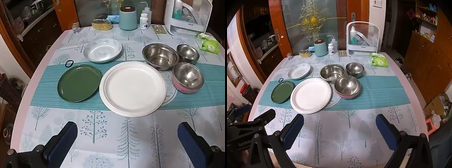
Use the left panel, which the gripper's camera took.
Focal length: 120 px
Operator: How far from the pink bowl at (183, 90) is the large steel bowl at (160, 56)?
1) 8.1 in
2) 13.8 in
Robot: 1)
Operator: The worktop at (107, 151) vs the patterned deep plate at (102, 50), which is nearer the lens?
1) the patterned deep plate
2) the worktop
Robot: 2)
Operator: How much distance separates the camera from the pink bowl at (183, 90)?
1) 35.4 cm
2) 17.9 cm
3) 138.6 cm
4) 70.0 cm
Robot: 1)
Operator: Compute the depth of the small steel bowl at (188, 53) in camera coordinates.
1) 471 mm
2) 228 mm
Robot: 1)
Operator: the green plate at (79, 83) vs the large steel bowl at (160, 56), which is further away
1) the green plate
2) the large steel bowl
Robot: 2)
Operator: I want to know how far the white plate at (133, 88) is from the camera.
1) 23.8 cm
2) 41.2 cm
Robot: 2)
